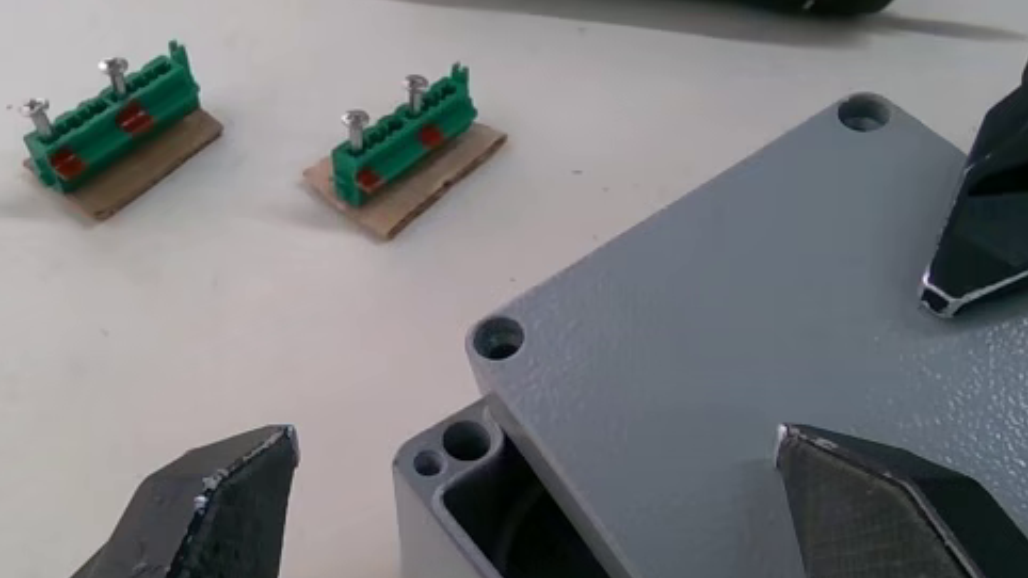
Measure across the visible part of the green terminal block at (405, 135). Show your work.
Actual span ≈ 1.3 cm
Opposite edges: (391, 115), (422, 159)
Span in the image = √((422 - 391)² + (159 - 115)²) = 54 px
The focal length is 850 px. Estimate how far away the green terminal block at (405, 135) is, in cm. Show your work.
Depth = focal length × actual span / span in the image = 850 × 1.3 / 54 = 20.5 cm
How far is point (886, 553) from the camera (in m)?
0.076
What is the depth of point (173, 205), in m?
0.212
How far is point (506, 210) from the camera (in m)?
0.220
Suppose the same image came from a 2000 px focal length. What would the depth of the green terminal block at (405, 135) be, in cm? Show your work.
Depth = focal length × actual span / span in the image = 2000 × 1.3 / 54 = 48.1 cm
